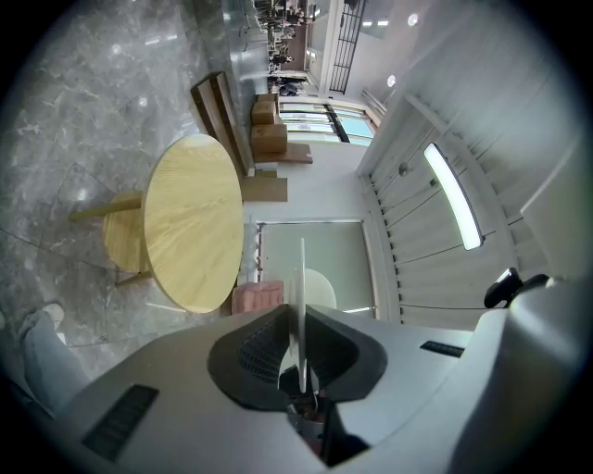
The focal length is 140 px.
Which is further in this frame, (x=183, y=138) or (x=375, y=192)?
(x=375, y=192)

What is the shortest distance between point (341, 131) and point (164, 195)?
218.56 inches

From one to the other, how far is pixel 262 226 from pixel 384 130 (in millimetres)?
2804

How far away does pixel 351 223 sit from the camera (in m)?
2.755

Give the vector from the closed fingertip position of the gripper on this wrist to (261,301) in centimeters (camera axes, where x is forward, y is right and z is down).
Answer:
(185.6, -47.6, 89.0)

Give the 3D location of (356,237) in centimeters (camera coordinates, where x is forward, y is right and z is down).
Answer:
(267.2, 126.3, -1.6)

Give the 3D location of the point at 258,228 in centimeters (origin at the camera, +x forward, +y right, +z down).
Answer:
(240.1, -61.3, -17.6)

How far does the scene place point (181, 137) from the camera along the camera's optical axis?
94.9 cm

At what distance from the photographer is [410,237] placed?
180.2cm

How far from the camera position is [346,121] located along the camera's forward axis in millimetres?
4310

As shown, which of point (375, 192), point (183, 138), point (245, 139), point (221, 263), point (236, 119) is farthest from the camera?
point (375, 192)

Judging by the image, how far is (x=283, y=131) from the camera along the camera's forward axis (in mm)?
2324

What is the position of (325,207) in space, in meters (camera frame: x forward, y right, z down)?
(2.680, 0.637, -0.599)

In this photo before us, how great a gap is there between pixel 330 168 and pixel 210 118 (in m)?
2.576

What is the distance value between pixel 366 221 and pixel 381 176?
39.25 inches

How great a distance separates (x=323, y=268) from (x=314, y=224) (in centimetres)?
86.4

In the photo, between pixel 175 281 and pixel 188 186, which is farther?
pixel 188 186

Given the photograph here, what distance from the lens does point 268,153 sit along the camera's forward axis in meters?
2.674

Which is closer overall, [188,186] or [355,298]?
[188,186]

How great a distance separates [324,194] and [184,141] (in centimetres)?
275.6

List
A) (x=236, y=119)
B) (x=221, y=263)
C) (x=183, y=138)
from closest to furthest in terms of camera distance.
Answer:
(x=183, y=138)
(x=221, y=263)
(x=236, y=119)

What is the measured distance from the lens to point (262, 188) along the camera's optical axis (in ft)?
8.788

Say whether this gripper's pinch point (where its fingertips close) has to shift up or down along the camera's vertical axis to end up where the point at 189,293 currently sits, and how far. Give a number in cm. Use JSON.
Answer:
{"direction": "down", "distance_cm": 8.7}

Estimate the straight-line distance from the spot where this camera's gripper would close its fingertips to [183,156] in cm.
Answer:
39.7

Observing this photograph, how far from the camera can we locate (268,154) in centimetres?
268.6

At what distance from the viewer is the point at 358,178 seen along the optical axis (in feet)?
9.744

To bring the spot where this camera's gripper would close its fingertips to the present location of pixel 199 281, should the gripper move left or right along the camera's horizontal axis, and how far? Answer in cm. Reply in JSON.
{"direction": "left", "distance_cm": 27.5}
